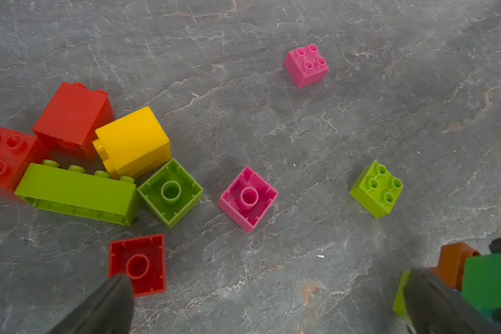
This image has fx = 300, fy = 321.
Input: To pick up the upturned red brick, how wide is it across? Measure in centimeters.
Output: Around 3 centimetres, I'd say.
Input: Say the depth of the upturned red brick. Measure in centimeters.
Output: The depth is 18 centimetres.
